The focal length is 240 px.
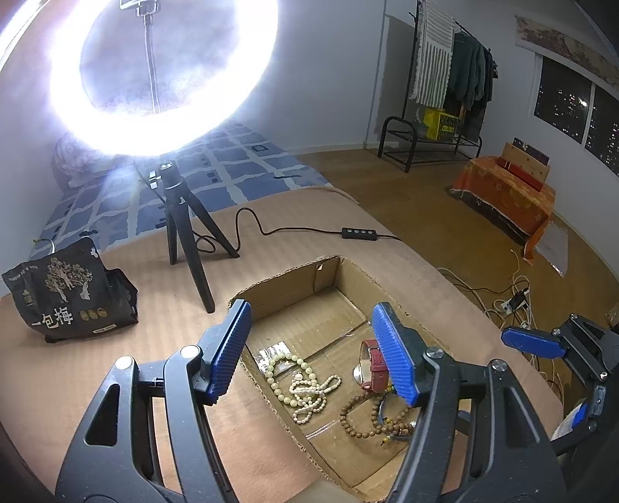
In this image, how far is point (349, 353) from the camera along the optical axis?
268mm

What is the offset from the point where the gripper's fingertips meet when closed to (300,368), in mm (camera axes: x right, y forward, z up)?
(-12, 118, -108)

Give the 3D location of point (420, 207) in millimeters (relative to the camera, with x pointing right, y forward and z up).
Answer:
(635, 1262, 210)

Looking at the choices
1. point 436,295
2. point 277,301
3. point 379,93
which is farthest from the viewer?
point 379,93

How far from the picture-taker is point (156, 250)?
1.267 feet

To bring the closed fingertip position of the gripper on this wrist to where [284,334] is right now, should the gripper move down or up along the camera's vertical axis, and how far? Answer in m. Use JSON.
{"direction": "down", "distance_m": 0.078}

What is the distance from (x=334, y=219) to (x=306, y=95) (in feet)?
4.535

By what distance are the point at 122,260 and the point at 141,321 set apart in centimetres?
16.2

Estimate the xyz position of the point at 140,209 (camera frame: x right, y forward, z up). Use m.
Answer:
(-0.449, 0.510, 0.093)

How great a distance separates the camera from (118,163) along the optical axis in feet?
2.311

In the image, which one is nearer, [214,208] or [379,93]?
[214,208]

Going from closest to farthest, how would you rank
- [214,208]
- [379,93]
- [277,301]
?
[277,301], [214,208], [379,93]

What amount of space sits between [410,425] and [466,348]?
156 mm

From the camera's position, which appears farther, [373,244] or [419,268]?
[373,244]

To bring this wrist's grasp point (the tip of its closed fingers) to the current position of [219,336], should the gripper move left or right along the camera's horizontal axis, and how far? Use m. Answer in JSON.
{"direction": "left", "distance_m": 0.036}

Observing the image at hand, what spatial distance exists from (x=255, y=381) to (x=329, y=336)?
124 mm

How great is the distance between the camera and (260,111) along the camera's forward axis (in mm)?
1374

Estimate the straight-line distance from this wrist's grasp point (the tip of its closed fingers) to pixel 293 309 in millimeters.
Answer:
192

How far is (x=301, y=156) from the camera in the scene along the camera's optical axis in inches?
67.42

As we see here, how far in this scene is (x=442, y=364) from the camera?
66mm

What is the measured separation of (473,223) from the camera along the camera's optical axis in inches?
46.48

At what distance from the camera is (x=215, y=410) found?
201mm

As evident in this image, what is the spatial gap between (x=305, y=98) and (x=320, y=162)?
48.7cm

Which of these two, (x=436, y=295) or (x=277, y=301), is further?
(x=436, y=295)

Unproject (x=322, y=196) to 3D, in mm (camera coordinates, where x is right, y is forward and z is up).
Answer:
(28, 573, 117)

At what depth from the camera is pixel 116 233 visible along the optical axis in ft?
1.393

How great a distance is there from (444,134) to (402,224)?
4.255 feet
